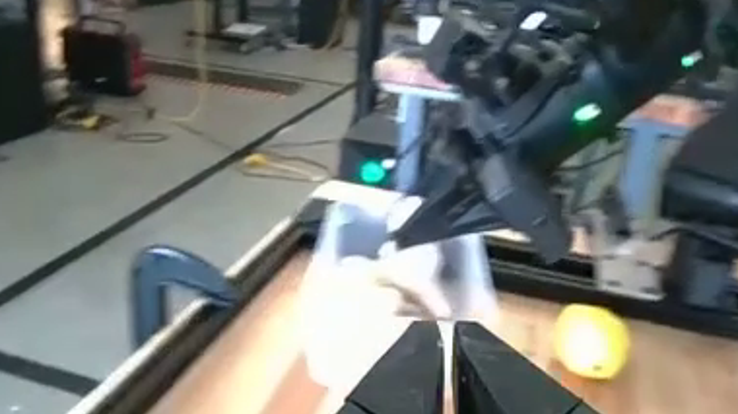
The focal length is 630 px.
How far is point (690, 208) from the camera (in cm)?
50.7
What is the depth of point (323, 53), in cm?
564.2
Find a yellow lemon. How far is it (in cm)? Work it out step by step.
Pixel: (591, 333)
Opposite edges: (554, 342), (628, 342)
Apparent size = 628 − 554 = 74 px
Actual size ≈ 5.2 cm
Depth = focal length × actual size / apparent size = 630 × 5.2 / 74 = 44.3 cm
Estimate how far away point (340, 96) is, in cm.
456.9
